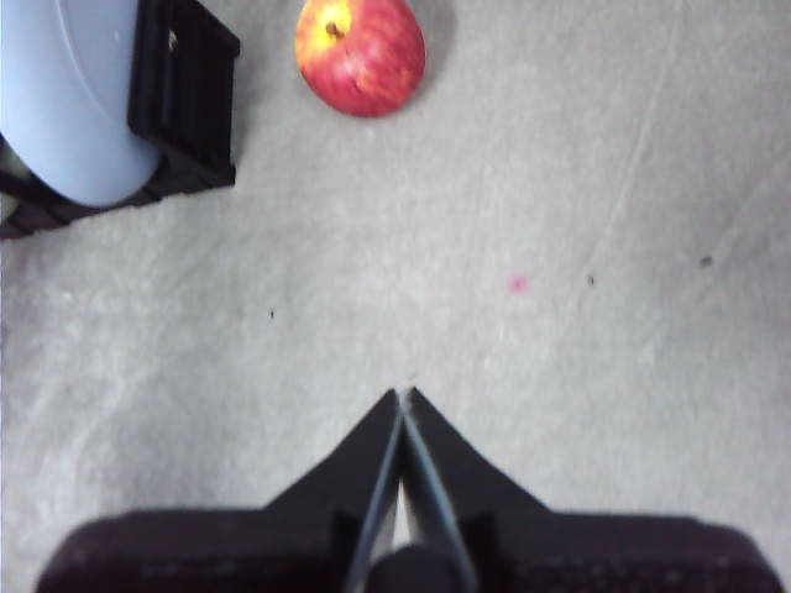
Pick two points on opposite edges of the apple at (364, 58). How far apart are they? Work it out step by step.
Real size ≈ 7.3 cm
Endpoints: (297, 58), (424, 58)
Size in pixels = 424 - 297 = 127 px
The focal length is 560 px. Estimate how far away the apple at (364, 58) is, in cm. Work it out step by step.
Distance = focal length × real size / size in pixels = 560 × 7.3 / 127 = 32.2 cm
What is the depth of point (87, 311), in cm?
42.9
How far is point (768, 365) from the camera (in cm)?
25.2
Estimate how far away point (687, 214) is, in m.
0.28
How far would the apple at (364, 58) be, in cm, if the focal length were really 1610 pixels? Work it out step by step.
Distance = focal length × real size / size in pixels = 1610 × 7.3 / 127 = 92.5 cm
